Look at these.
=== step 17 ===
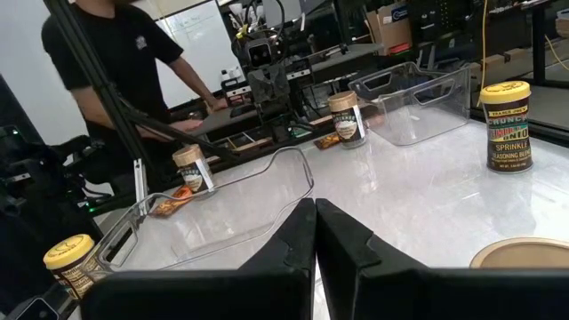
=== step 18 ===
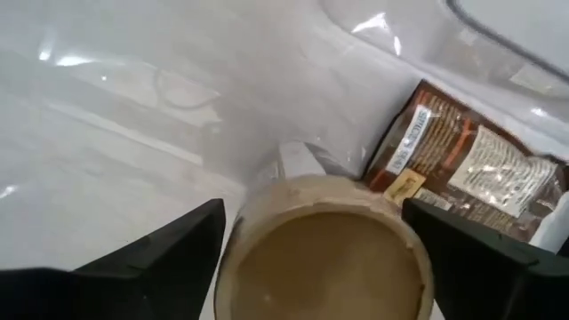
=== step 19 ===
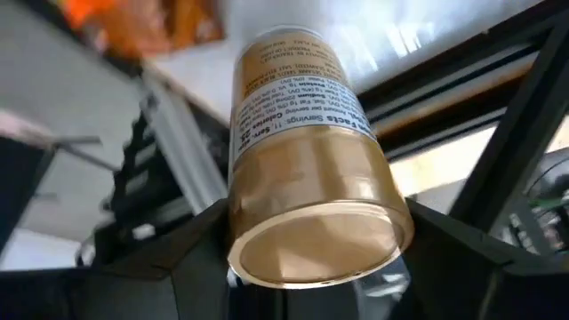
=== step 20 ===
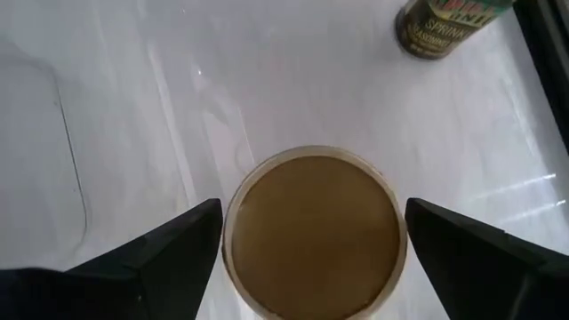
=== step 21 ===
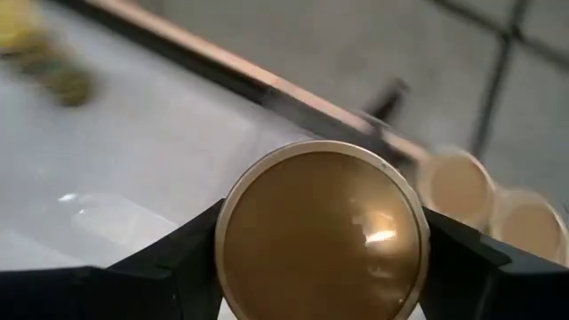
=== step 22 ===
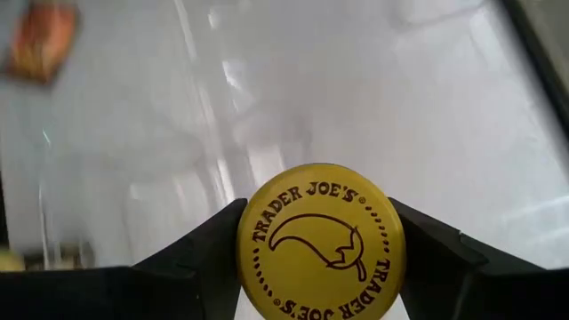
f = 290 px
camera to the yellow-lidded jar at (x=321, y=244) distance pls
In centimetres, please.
8.5 cm or so.
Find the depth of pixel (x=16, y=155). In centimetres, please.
Its depth is about 39.2 cm.
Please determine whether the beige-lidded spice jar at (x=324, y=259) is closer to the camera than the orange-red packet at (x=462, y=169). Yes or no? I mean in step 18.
Yes.
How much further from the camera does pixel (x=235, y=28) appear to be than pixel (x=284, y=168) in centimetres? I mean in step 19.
Pixel (x=235, y=28) is 8.4 cm farther back.
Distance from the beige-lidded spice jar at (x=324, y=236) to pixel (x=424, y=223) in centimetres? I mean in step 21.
About 2.8 cm.
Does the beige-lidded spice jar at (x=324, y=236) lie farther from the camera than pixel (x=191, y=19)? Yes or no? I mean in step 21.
No.
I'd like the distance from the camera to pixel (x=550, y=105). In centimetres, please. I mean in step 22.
Its depth is about 38.7 cm.
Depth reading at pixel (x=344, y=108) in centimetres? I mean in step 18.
Its depth is about 18.3 cm.
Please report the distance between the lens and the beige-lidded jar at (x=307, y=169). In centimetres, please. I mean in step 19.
8.7 cm or so.
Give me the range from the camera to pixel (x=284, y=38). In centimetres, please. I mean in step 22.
41.6 cm from the camera.
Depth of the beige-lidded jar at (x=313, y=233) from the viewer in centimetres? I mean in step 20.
Estimated at 9.8 cm.
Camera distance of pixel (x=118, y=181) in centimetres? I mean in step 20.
Depth: 20.4 cm.
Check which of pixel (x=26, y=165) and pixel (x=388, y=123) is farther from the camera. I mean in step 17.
Pixel (x=26, y=165), I'd say.
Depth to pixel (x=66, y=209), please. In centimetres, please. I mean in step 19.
Somewhere near 191.3 cm.
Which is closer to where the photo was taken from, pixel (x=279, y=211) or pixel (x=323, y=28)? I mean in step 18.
Pretty sure it's pixel (x=279, y=211).
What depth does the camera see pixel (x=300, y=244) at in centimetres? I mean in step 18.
9.7 cm.
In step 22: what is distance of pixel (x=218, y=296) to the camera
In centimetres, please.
It's 7.1 cm away.
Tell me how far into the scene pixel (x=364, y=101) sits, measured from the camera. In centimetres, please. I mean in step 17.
Its depth is about 58.9 cm.
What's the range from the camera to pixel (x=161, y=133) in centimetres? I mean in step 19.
Its depth is about 19.7 cm.
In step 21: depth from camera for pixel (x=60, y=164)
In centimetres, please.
The camera is 29.6 cm from pixel (x=60, y=164).
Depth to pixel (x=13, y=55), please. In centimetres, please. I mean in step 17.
Its depth is about 237.7 cm.
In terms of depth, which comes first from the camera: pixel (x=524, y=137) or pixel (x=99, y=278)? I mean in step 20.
Pixel (x=99, y=278) is the nearer one.
